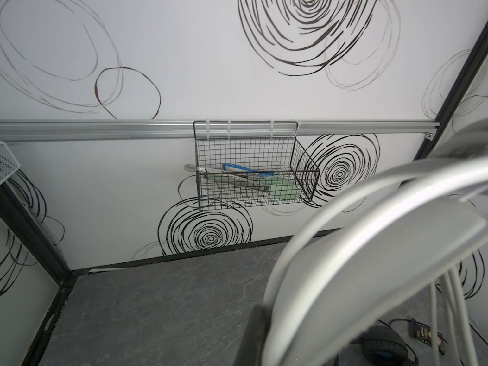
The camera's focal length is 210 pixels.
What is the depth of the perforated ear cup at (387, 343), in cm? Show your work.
True size ≈ 9.4 cm
Opposite edges: (369, 361), (397, 334)
Apparent size = √((397 − 369)² + (361 − 334)²) = 39 px
Distance from the camera = focal length × true size ÷ apparent size = 210 × 9.4 ÷ 39 = 50.6 cm
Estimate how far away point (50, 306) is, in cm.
58.9
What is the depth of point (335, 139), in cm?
66.5
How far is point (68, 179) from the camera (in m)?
0.528
